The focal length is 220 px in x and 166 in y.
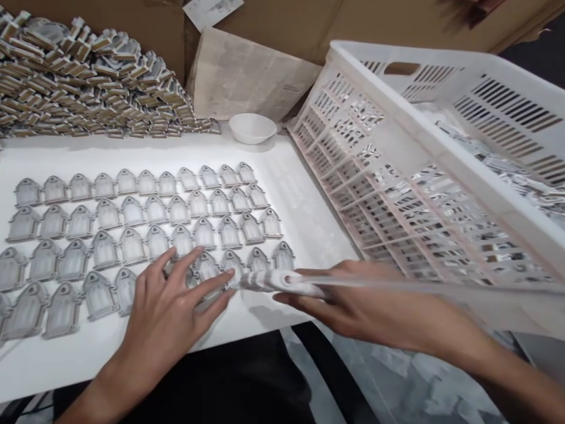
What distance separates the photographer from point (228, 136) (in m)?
0.519

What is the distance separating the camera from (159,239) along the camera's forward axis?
1.077 ft

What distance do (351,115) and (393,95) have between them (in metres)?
0.091

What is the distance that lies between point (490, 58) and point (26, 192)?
3.064ft

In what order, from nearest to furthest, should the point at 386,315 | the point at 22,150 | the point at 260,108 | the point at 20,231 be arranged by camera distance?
the point at 386,315 < the point at 20,231 < the point at 22,150 < the point at 260,108

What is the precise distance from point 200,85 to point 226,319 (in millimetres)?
547

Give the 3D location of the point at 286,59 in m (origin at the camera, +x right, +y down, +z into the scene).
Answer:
(0.008, -0.390, 0.400)

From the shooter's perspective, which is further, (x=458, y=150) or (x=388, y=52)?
(x=388, y=52)

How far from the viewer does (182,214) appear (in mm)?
364

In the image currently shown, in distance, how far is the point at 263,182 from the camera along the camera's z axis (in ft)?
1.553

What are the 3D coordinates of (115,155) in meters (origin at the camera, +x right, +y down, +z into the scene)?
(-0.339, -0.152, 0.378)

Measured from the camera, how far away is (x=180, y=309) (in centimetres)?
24.6

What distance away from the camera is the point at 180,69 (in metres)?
0.382

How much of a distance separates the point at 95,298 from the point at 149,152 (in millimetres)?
358

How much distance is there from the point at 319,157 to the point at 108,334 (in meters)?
0.527

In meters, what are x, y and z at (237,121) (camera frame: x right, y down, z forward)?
(-0.106, -0.287, 0.490)

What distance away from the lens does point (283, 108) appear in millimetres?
544

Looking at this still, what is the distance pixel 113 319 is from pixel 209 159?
39.2 cm

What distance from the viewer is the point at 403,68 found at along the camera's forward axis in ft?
1.607

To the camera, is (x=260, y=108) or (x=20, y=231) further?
(x=260, y=108)

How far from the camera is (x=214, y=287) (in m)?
0.291

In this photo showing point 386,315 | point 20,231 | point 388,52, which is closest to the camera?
point 386,315

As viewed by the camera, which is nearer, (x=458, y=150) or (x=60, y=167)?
(x=458, y=150)
